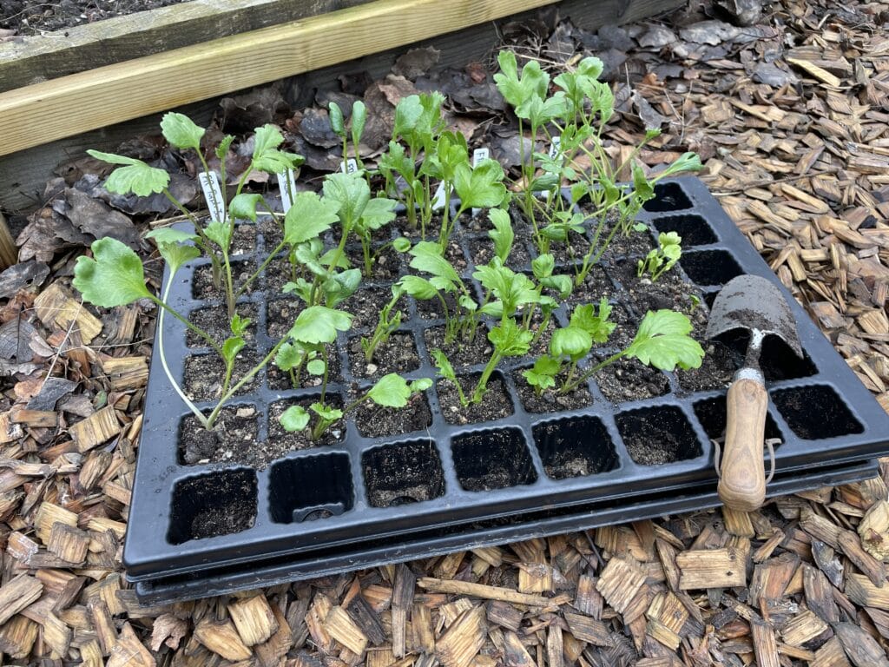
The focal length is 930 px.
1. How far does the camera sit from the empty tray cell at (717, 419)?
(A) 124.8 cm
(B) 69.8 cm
B
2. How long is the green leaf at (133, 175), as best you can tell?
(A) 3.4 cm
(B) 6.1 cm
B
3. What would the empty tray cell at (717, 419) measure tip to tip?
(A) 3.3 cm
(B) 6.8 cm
B
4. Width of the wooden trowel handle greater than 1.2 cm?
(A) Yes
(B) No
A
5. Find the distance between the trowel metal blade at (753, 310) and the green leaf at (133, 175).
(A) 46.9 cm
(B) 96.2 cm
A
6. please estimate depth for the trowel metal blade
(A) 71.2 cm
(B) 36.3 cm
A
